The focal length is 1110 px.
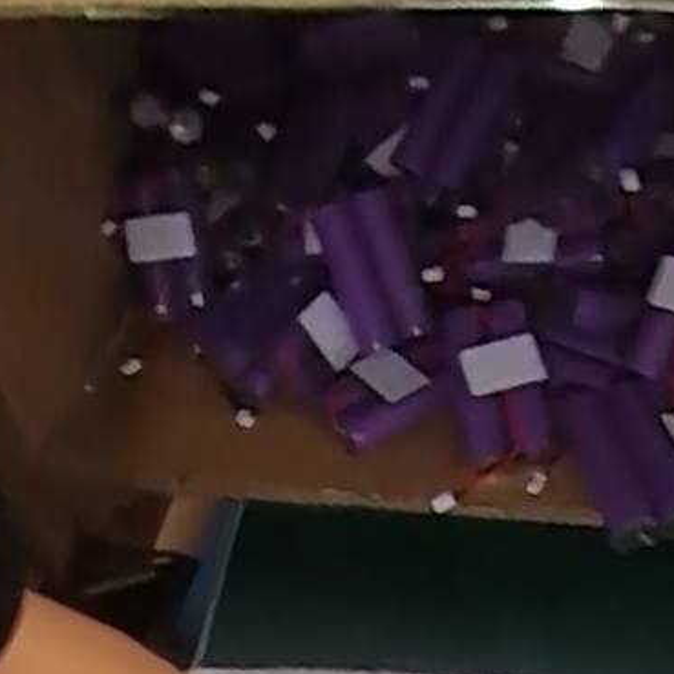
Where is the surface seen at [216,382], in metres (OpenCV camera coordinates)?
(-0.053, 0.020, 0.483)

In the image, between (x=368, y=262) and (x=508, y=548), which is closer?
(x=508, y=548)

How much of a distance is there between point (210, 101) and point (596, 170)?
172 millimetres

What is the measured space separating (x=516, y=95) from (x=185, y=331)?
0.200m

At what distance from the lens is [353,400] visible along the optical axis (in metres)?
0.454

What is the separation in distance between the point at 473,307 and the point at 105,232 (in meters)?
0.173

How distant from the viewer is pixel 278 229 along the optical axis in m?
0.506

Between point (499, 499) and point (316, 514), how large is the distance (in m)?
0.073

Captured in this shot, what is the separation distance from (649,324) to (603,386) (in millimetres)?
30

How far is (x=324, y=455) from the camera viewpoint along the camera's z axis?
0.449 metres

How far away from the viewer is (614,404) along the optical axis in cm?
43.5

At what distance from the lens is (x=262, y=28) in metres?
0.517

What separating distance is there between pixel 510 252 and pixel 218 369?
0.137m

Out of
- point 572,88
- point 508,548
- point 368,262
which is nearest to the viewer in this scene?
point 508,548

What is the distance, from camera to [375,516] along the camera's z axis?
43.3cm

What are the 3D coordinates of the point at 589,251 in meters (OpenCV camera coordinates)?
(0.104, -0.035, 0.458)

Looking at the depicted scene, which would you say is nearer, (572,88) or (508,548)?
(508,548)

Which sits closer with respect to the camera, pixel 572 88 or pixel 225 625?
pixel 225 625

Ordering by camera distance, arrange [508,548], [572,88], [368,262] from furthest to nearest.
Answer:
[572,88]
[368,262]
[508,548]

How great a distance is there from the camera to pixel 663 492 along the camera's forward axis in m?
0.407

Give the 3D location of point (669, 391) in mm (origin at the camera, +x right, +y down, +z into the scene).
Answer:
(129, 21, 428)

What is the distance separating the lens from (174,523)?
0.455 meters

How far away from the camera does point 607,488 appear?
0.422 metres
